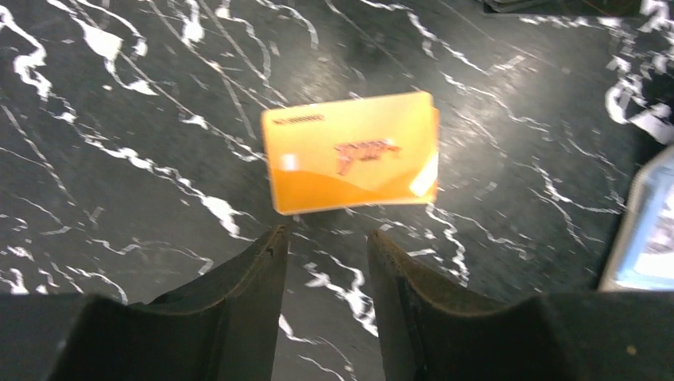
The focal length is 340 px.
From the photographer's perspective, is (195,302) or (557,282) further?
(557,282)

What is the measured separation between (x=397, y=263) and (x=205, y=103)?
0.141 meters

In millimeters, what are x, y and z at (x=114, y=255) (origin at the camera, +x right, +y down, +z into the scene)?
(-130, 37, 204)

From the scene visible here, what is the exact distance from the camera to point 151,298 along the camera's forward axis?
210 millimetres

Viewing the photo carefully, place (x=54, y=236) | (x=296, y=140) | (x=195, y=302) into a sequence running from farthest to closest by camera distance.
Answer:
(x=54, y=236) → (x=296, y=140) → (x=195, y=302)

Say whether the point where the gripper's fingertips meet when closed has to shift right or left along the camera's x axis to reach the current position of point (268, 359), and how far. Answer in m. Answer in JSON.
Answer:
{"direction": "left", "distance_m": 0.018}

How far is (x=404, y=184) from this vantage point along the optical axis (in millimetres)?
183

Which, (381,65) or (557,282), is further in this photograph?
(557,282)

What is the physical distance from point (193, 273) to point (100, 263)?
2.22 inches

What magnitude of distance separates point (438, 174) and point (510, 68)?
0.223 ft

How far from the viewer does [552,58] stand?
7.21 inches

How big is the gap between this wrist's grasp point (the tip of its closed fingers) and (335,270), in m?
0.064

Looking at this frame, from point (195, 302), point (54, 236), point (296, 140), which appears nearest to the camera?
point (195, 302)

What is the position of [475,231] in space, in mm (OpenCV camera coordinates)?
(86, 22, 203)

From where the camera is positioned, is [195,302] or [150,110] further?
[150,110]

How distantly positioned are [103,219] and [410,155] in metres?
0.179

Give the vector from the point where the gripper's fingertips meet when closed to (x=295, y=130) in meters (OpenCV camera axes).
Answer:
(-0.016, -0.050, 0.028)

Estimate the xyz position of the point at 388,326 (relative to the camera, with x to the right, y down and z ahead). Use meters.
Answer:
(0.016, 0.038, 0.098)

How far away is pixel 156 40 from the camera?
0.591ft

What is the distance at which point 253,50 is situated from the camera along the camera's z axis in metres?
0.182

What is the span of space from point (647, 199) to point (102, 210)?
12.28 inches

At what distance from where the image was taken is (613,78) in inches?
7.30

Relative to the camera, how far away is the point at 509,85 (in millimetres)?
186

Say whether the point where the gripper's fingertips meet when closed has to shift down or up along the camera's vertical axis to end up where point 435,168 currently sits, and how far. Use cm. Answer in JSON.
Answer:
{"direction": "up", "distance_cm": 3.1}

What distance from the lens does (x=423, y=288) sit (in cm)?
8.2

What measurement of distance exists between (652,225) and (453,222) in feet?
0.358

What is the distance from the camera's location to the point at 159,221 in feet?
0.657
